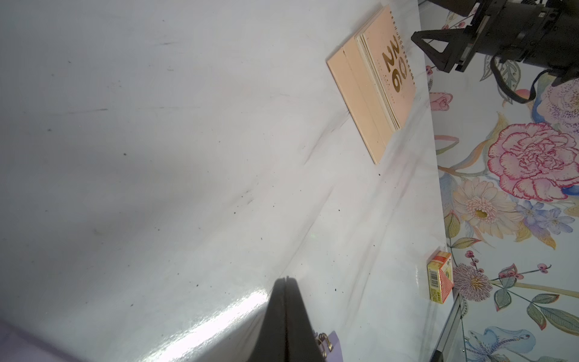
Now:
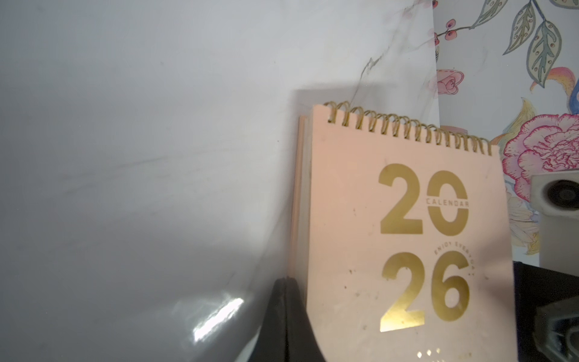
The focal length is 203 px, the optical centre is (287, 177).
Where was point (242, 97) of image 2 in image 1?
[310, 82]
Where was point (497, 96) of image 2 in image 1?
[478, 111]
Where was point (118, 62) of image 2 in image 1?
[281, 65]
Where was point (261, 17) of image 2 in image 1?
[317, 54]
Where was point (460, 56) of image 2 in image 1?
[448, 82]
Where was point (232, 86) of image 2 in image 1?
[308, 77]
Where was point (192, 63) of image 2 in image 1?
[297, 68]
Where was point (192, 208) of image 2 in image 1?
[295, 115]
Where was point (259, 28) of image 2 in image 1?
[317, 57]
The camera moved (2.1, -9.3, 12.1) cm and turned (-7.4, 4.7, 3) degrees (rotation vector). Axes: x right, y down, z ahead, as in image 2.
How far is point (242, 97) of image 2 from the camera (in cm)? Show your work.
Same point in image 1: (310, 82)
Lens distortion: small, but non-square pixels can throw off triangulation
Depth by eye ≈ 8.4 cm
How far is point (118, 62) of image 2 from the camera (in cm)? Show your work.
Same point in image 1: (281, 65)
Lens distortion: small, but non-square pixels can throw off triangulation
Depth by eye ≈ 5.7 cm
